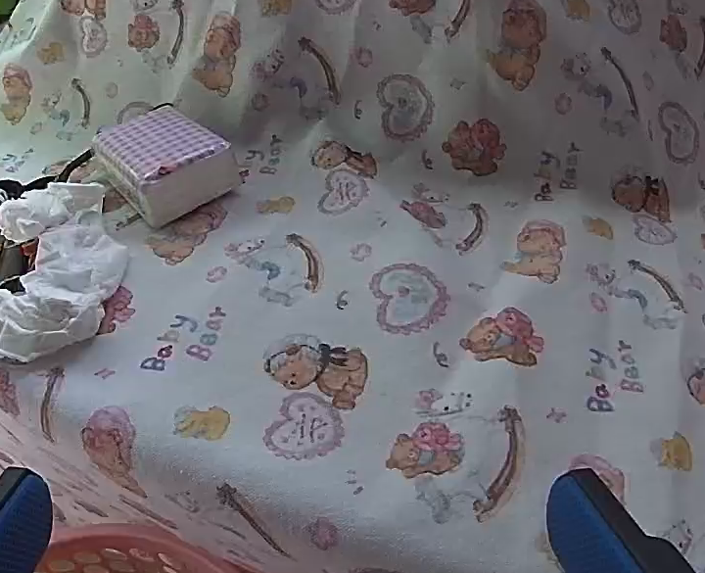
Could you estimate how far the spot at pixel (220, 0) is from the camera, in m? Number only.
0.309
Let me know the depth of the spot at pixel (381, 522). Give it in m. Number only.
0.171
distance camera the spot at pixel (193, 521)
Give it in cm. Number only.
20.5
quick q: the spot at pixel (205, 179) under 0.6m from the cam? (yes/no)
Yes.
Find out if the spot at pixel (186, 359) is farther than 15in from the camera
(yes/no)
No.
